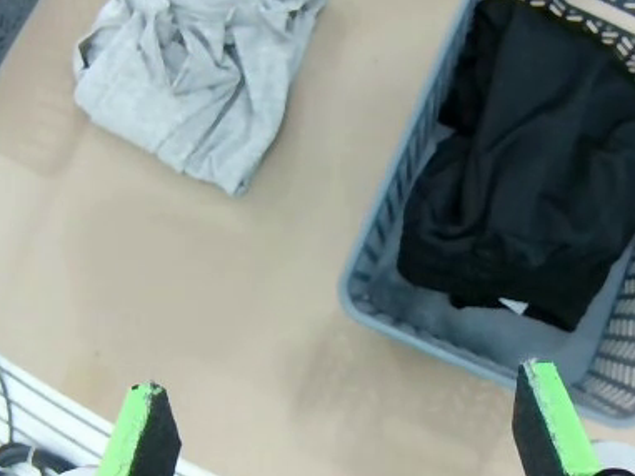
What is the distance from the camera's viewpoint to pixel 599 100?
40.9 centimetres

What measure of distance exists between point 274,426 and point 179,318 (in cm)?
12.3

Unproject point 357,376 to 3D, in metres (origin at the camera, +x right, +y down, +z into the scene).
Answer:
(0.032, 0.114, 0.491)

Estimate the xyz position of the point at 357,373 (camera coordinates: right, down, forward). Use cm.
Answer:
(3.2, 11.2, 49.2)

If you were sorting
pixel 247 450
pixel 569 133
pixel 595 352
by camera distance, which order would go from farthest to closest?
pixel 247 450
pixel 595 352
pixel 569 133

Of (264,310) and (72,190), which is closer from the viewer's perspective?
(264,310)

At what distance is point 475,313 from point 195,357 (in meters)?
0.239

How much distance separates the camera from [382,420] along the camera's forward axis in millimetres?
484

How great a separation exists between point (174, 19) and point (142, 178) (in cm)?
14.5

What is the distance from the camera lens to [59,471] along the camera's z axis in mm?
647

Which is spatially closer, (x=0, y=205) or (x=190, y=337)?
(x=190, y=337)

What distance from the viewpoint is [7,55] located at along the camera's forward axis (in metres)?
0.575

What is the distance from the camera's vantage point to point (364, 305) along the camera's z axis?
42.9cm

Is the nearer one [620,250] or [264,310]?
[620,250]

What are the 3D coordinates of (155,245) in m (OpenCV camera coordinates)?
(-0.143, 0.006, 0.526)

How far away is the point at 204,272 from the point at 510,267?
10.30 inches

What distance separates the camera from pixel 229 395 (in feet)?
1.647

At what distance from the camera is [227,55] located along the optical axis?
0.504 m

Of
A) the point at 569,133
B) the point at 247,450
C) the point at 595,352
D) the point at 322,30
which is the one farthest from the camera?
the point at 322,30

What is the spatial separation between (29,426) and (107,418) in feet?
0.783

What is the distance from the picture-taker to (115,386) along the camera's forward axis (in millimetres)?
515

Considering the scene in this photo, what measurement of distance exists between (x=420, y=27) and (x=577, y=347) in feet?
1.025

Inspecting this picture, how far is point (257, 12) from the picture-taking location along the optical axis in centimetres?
51.0
